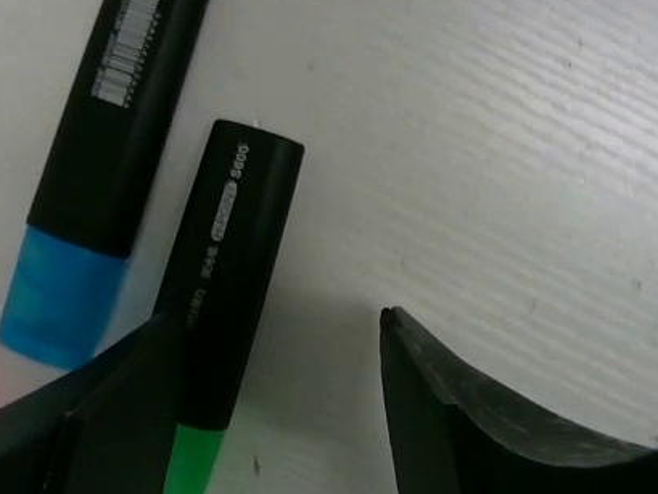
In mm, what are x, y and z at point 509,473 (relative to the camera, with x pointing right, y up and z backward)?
(16, -20, -58)

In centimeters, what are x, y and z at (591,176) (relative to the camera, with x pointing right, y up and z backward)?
(6.2, 1.7, -15.4)

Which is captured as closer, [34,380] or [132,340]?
[132,340]

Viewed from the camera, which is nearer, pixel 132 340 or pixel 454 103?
pixel 132 340

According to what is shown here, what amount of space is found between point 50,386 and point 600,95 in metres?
0.133

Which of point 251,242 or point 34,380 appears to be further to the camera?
point 34,380

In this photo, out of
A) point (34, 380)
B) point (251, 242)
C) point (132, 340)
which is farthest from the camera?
point (34, 380)

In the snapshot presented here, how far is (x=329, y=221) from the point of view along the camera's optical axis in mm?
159

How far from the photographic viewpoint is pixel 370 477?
6.54 inches

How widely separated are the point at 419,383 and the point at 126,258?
90 millimetres

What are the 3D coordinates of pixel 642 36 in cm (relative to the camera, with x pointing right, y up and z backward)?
(7.3, 4.9, -14.9)

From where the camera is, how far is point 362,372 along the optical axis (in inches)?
6.42

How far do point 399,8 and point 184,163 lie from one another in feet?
0.214

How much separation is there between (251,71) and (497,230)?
0.072 metres

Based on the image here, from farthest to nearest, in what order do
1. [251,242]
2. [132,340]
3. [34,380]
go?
1. [34,380]
2. [251,242]
3. [132,340]

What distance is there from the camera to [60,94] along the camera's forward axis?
0.161 metres

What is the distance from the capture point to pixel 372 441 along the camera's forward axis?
0.165 m

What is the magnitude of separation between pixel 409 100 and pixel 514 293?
0.054 metres

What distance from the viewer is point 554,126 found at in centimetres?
15.3

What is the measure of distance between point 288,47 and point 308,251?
0.166 feet

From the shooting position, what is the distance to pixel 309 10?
0.506ft

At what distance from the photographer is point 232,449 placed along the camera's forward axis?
6.62 inches

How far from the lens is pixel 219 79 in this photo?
0.517 ft
